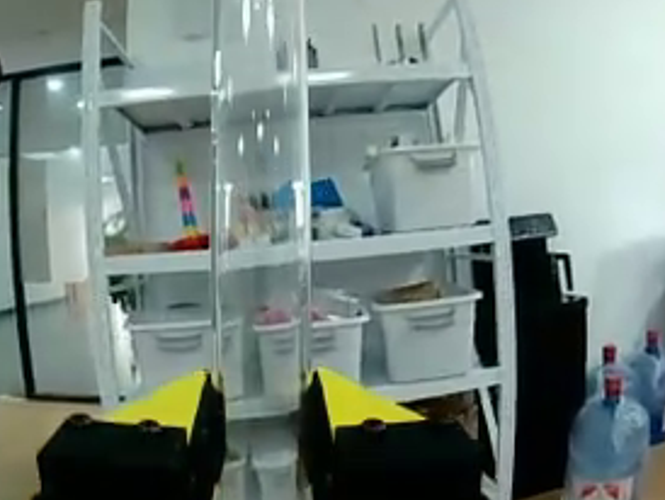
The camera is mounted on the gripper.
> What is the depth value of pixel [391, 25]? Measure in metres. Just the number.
1.854
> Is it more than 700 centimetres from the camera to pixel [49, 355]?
No.
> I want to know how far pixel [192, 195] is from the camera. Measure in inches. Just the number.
69.3
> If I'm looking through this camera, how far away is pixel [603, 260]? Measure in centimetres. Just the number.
192.1
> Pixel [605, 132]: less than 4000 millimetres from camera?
Yes.
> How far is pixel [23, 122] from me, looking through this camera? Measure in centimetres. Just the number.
297.3
